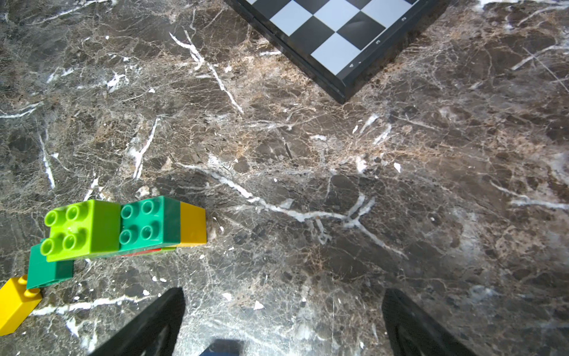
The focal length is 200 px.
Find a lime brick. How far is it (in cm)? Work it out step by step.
Position in the image: (84, 224)
Edges: (77, 203), (83, 257)
Size in pixels = sqrt((83 - 77)^2 + (257 - 203)^2) = 54 px
Real size ≈ 3.1 cm
Depth = focal length * real size / size in pixels = 200 * 3.1 / 54 = 11.5 cm
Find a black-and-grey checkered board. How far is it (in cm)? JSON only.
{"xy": [330, 28], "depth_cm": 19.2}
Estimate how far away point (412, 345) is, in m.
0.077
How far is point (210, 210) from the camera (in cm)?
19.8
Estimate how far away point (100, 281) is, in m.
0.198
